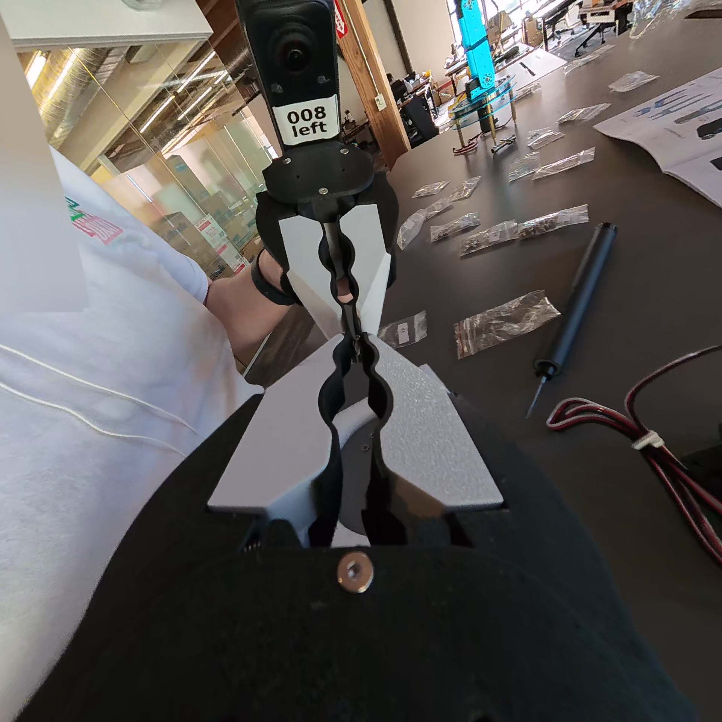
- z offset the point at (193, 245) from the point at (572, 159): 2288 mm
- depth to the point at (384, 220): 185 mm
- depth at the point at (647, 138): 310 mm
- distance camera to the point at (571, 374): 189 mm
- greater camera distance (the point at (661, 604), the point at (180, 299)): the point at (180, 299)
